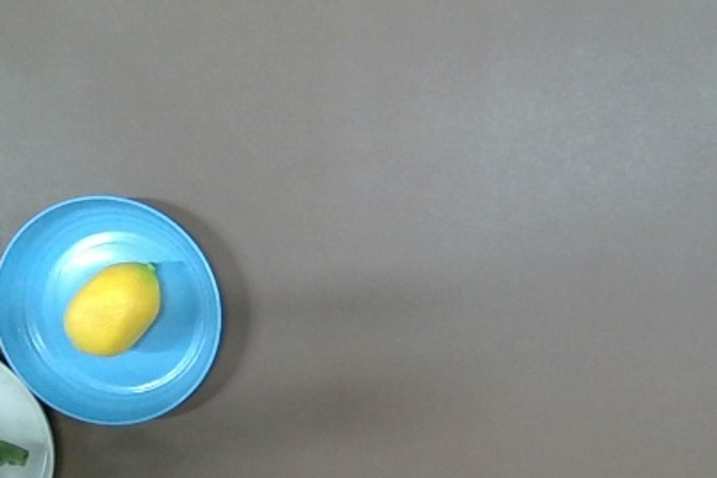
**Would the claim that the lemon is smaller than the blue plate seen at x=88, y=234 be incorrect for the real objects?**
no

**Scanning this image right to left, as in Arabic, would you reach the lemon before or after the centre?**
after

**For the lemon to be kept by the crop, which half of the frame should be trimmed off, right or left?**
right

